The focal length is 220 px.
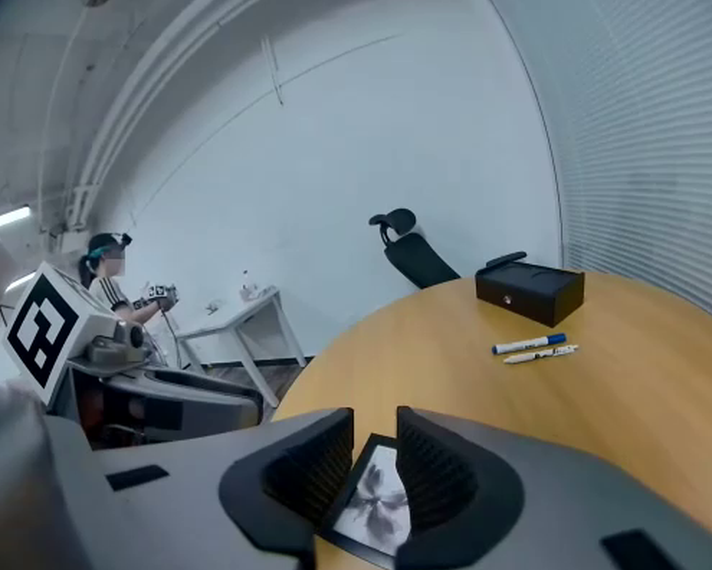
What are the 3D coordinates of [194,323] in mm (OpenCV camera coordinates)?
(-1574, 350, 1850)

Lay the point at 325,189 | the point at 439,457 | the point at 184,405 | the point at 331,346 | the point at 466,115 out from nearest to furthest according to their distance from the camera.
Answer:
1. the point at 439,457
2. the point at 184,405
3. the point at 331,346
4. the point at 466,115
5. the point at 325,189

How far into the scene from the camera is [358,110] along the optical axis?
125.1 cm

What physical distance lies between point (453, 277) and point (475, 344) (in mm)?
881

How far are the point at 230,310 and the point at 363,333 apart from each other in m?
1.53

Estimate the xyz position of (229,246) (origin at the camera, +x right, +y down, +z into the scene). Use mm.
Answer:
(-1171, -361, 1870)

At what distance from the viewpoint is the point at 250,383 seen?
210.4cm

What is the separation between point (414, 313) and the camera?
655 mm

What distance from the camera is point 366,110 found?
123.9cm

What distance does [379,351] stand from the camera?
524 millimetres

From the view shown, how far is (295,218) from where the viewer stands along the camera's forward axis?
63.58 inches

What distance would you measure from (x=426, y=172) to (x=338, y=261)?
2.862ft

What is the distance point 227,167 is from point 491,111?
2011 mm

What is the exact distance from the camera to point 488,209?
1215 millimetres

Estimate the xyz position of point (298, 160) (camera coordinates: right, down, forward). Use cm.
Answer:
(-42.5, -90.9, 146.5)

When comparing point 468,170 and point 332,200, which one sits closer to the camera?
point 468,170

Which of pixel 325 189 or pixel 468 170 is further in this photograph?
pixel 325 189

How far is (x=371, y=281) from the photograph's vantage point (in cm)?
162.1

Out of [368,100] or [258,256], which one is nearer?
[368,100]

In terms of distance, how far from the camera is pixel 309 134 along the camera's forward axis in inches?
54.59

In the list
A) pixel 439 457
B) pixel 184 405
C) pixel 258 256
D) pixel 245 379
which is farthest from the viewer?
pixel 245 379

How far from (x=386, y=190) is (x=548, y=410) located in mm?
1418

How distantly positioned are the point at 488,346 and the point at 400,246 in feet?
2.73
